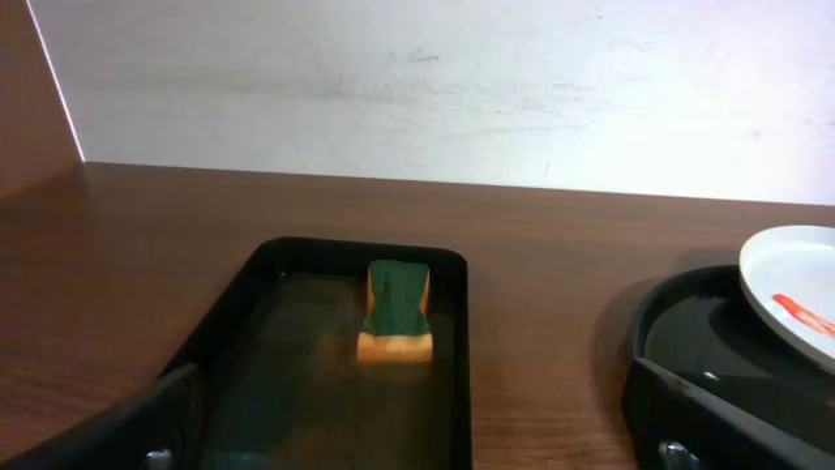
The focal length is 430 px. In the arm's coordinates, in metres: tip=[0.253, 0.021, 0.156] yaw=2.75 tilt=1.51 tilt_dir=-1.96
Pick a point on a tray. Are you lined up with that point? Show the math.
Tray: at (720, 357)
Where the gripper would land if lowered vertically: below the picture
Error right in the picture ~ 0.248 m
Error up in the picture ~ 0.178 m
Picture right, in the arm's axes = (cos(yaw), sin(yaw)) = (cos(2.75), sin(2.75)) = (-0.924, 0.382)
Picture up, in the arm's axes = (-sin(yaw), cos(yaw)) = (-0.382, -0.924)
Move = error right * picture right + error up * picture up = 0.248 * (-0.924, 0.382) + 0.178 * (-0.382, -0.924) = (-0.297, -0.070) m
Goal = tip + move = (0.253, 0.021) + (-0.297, -0.070) = (-0.044, -0.049) m
Length of the move = sqrt((-0.297)**2 + (-0.070)**2) = 0.305 m
Lined up (within 0.02 m)? 0.305 >= 0.02, so no
